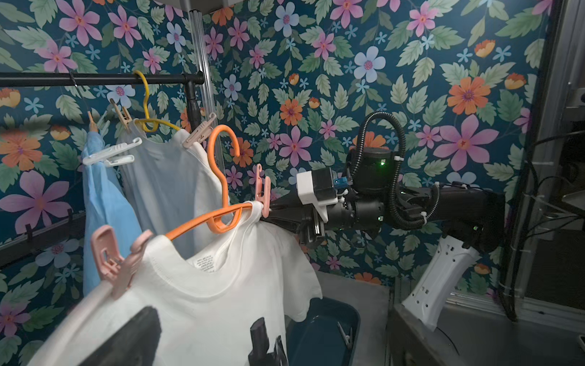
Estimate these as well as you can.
**Is the point at [454, 62] more remote from the camera than the point at [288, 177]?**
no

**Please tell me the depth of the point at [309, 133] as seen from the camera.**
around 0.856m

**The point at [424, 301] is how far from the camera?**
around 0.546m

**From where this photo was taken, how far away is the point at [108, 51]?**
around 0.610m

**Is the point at [240, 137] or is the point at [48, 221] the farther one from the camera?**
the point at [240, 137]

**How distant is the point at [309, 133] from the point at [48, 221]?**
around 0.746m

